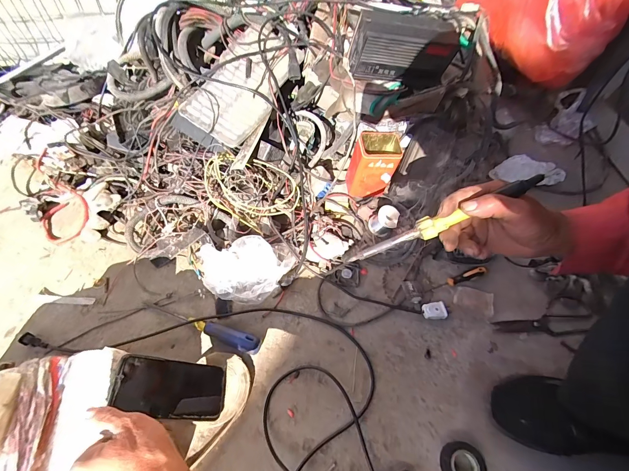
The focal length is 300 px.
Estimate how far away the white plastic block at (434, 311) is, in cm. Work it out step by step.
Opposite edges: (421, 310), (447, 310)
Physical size across the view: about 5.0 cm
Size in the image = 447 - 421 = 26 px
Depth = focal length * physical size / size in the image = 300 * 5.0 / 26 = 57.7 cm
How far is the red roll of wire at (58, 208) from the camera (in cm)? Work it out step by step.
Opposite edges: (86, 200), (47, 240)
Physical size across the view: about 12.8 cm
Size in the image = sqrt((86 - 47)^2 + (240 - 200)^2) = 56 px
Depth = focal length * physical size / size in the image = 300 * 12.8 / 56 = 68.6 cm
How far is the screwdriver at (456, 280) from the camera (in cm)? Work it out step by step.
Opposite edges: (426, 291), (486, 267)
Physical size across the view: about 13.6 cm
Size in the image = sqrt((486 - 426)^2 + (291 - 267)^2) = 65 px
Depth = focal length * physical size / size in the image = 300 * 13.6 / 65 = 62.8 cm
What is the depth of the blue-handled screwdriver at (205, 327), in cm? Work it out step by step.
Opposite edges: (150, 307), (260, 344)
Physical size across the view: about 21.7 cm
Size in the image = sqrt((260 - 150)^2 + (344 - 307)^2) = 116 px
Depth = focal length * physical size / size in the image = 300 * 21.7 / 116 = 56.1 cm
